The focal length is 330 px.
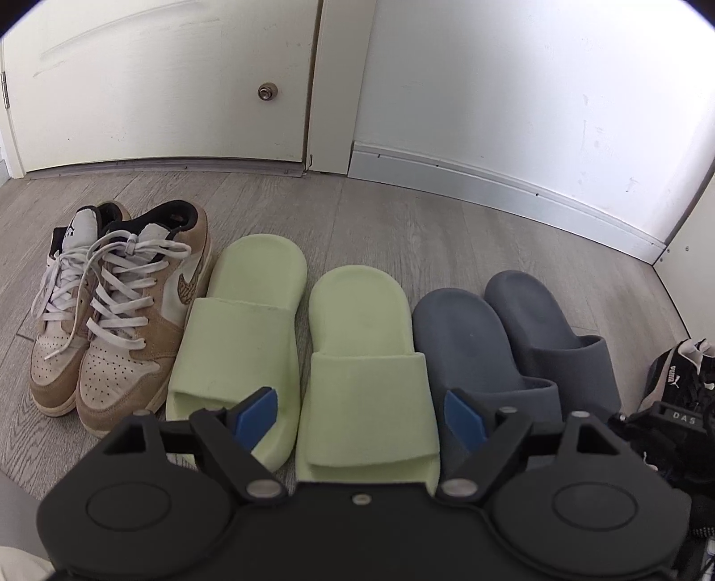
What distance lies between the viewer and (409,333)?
32.8 cm

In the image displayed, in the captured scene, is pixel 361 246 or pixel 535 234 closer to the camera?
pixel 361 246

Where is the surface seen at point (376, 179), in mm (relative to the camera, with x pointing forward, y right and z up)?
(517, 15, 228)

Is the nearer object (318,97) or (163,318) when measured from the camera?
(163,318)

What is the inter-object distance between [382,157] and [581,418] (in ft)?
1.642

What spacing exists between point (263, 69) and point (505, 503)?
0.543 m

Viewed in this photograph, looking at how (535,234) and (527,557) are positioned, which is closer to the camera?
(527,557)

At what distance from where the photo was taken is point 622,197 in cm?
50.2

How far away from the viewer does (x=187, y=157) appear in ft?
1.577

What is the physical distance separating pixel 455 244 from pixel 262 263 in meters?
0.268

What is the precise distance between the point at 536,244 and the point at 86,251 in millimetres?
629

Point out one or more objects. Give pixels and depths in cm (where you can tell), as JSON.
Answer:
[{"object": "white wall", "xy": [536, 90], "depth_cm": 37.8}, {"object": "black Puma sneaker", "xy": [679, 371]}, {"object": "inner grey slide", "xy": [473, 352]}, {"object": "outer grey slide", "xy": [554, 330]}, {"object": "grey wood floor", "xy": [402, 223], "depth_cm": 46.5}, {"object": "white door", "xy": [156, 80], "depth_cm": 35.6}]

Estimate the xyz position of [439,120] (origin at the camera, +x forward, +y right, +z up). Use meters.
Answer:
(0.444, 0.112, 0.306)

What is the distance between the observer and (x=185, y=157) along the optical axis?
48.2 centimetres

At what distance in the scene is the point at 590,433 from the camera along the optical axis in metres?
0.077

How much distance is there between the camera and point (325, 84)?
393mm

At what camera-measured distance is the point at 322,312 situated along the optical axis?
0.324 meters

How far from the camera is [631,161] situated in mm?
436
